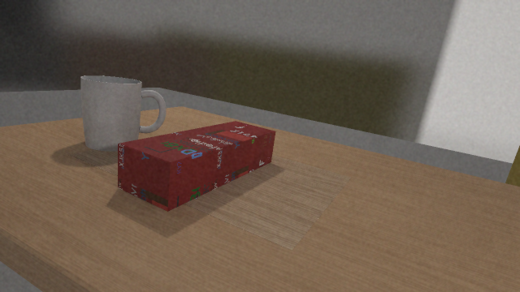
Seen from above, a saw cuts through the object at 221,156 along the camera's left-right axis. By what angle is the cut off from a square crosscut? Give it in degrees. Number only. 28
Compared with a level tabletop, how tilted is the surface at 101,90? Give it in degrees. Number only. 90
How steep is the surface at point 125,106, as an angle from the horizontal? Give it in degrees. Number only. 89
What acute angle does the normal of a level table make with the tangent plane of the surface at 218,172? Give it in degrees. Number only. 0
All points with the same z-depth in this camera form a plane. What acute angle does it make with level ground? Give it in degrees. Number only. 74
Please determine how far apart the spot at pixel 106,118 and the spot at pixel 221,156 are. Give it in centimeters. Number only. 16.6
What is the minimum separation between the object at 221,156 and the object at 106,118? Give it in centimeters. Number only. 8.1
